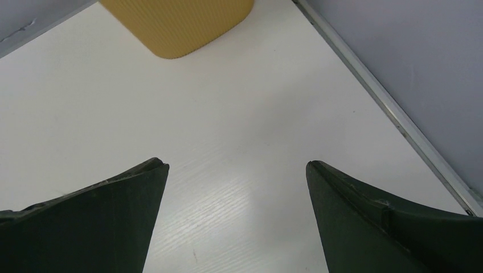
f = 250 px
Moving straight along its axis, the tool tip reaches the level of the ribbed yellow plastic bin at pixel (177,25) after 23.9 centimeters.
